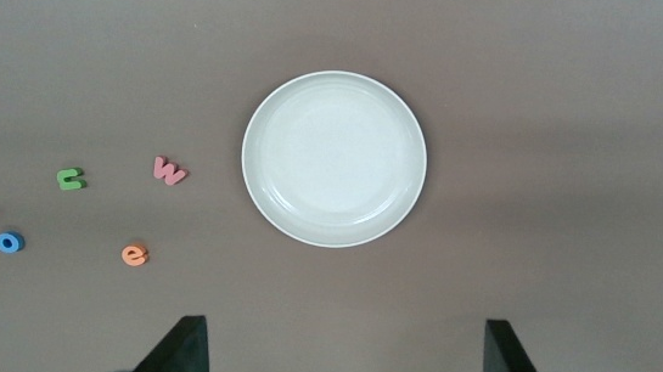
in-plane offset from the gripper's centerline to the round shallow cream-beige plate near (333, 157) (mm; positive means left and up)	(+38, +19)
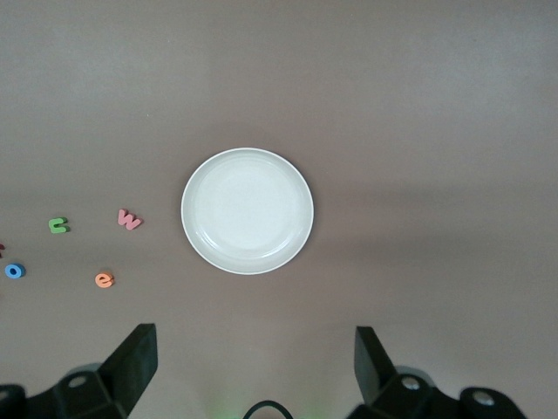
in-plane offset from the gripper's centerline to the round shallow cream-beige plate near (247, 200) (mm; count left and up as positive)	(+38, +34)
